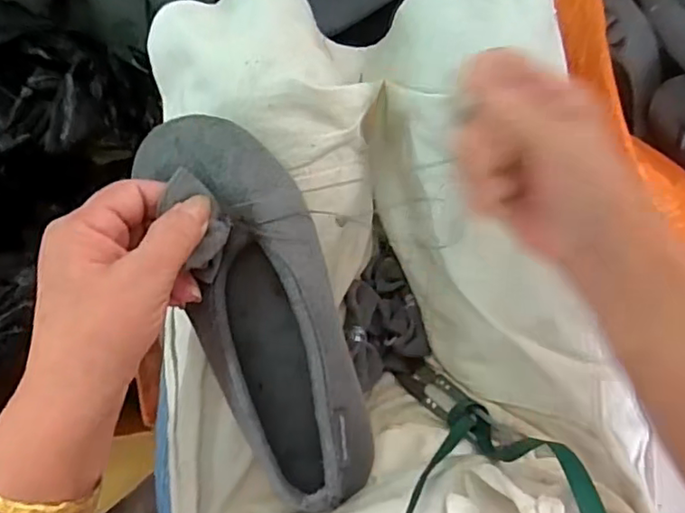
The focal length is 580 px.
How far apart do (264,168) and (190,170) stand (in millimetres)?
41

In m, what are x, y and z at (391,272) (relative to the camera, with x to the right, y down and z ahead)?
(0.038, 0.011, 0.437)

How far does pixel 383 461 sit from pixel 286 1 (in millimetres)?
313

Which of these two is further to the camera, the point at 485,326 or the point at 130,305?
the point at 485,326

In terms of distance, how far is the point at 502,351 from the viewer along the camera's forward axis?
393mm

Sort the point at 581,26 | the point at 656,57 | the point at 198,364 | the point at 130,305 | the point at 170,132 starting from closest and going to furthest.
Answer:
the point at 130,305, the point at 170,132, the point at 198,364, the point at 581,26, the point at 656,57

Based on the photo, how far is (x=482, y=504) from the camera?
311 mm

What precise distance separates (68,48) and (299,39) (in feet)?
0.905

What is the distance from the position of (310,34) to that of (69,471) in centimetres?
29.8

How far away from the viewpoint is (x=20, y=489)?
10.96 inches

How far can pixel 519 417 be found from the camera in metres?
0.396

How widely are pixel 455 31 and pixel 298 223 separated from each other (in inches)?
6.96

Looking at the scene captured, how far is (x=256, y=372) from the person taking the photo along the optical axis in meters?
0.363

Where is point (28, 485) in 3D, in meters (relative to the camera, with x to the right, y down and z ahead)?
(-0.139, 0.101, 0.279)

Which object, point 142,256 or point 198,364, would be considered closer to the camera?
point 142,256

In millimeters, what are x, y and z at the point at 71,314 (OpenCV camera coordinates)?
(-124, 26, 281)

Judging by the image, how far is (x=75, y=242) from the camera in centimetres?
28.8

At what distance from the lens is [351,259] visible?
0.396m

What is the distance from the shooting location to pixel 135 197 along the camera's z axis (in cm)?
31.6

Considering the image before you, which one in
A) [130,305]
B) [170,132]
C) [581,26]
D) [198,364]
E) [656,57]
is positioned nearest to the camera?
[130,305]

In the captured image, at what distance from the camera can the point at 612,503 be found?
0.379 m

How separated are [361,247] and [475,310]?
0.090m

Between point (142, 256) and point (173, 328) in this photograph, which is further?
point (173, 328)
